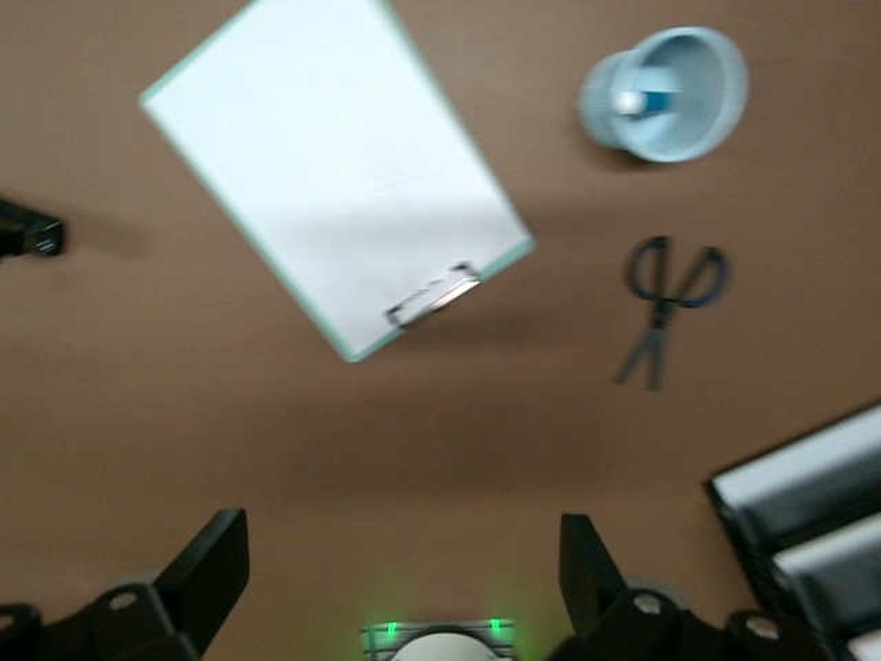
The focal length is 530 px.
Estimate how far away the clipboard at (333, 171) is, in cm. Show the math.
Actual span ≈ 22.5 cm
Endpoints: (249, 240), (438, 88)
Apparent span = √((438 − 249)² + (240 − 88)²) = 243 px
Depth = focal length × actual span ÷ apparent span = 530 × 22.5 ÷ 243 = 49.1 cm
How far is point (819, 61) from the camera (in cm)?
46.3
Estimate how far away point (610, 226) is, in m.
0.511
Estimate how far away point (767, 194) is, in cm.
50.1
